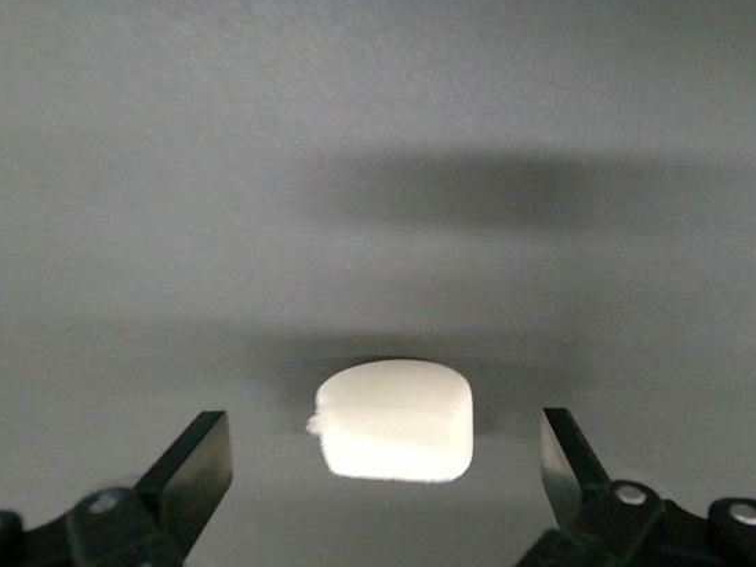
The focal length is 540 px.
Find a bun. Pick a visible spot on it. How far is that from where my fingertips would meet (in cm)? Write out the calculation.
Where the fingertips would meet: pixel (387, 444), depth: about 16.4 cm
Bun: pixel (396, 418), depth: about 20.6 cm
Forward = object depth - fingertip depth = 20.6 - 16.4 = 4.2 cm
Right of the fingertips: about 0.1 cm
Down from the fingertips: about 0.6 cm
Straight-line distance = sqrt(forward^2 + right^2 + down^2) = sqrt(4.2^2 + 0.1^2 + 0.6^2) = 4.2 cm
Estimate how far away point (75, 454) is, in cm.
25.0
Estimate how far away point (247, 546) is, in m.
0.264
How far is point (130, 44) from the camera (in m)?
0.205
